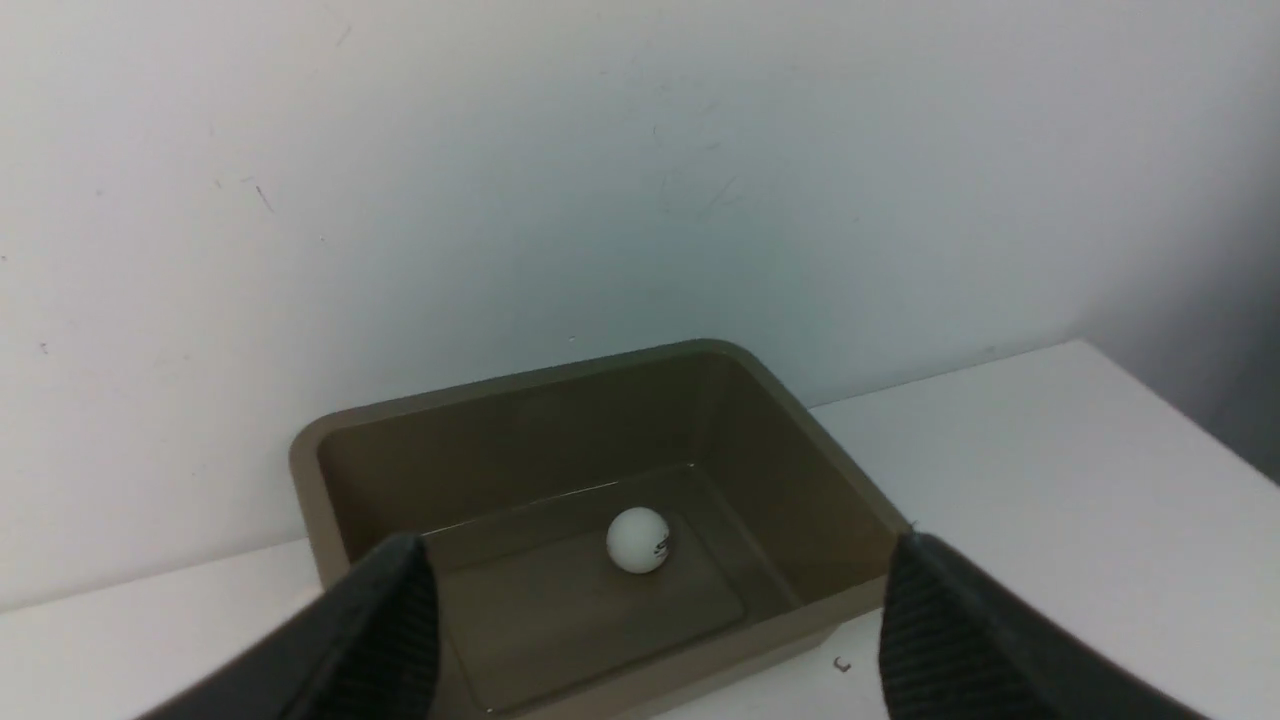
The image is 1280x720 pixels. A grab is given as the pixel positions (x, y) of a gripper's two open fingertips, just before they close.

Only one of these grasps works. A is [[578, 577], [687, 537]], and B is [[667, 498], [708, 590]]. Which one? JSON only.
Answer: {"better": "A", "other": "misses"}

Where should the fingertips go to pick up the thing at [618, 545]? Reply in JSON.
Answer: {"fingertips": [[589, 547], [678, 568]]}

